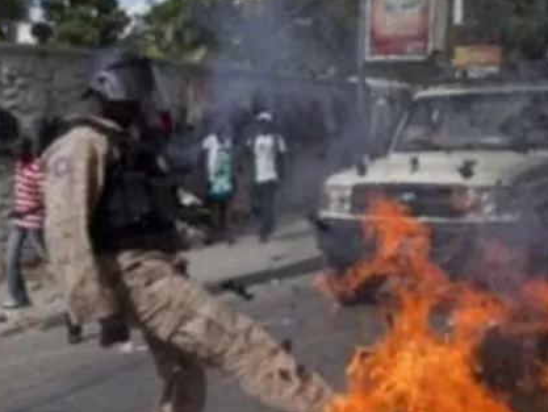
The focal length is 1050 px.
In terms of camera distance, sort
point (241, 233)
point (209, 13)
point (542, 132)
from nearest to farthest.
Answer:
point (542, 132), point (241, 233), point (209, 13)

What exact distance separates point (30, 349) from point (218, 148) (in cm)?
547

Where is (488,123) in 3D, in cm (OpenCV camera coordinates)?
(186, -72, 937)

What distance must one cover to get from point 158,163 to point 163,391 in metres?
0.93

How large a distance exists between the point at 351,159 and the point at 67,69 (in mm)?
6286

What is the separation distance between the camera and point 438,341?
13.4 ft

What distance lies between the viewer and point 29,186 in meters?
9.43

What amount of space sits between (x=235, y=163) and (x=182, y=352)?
1055cm

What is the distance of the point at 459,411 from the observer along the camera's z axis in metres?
3.72

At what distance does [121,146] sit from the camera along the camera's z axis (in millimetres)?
4070

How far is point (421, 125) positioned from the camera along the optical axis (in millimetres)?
9689

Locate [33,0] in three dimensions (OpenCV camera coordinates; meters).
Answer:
(-7.36, -6.28, 31.93)

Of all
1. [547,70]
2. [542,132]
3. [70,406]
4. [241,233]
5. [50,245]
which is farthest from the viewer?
[241,233]

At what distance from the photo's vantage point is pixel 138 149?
13.5ft

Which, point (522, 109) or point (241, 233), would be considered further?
point (241, 233)

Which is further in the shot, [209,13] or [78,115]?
[209,13]

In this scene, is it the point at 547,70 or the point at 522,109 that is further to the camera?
the point at 547,70

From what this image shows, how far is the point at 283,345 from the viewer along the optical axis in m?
4.08

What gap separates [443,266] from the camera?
7.95m

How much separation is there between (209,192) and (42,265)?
2570mm

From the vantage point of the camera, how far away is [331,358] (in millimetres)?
7172

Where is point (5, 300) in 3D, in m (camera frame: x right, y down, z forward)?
(-2.55, 0.90, 9.90)

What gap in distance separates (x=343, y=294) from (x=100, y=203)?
18.5ft
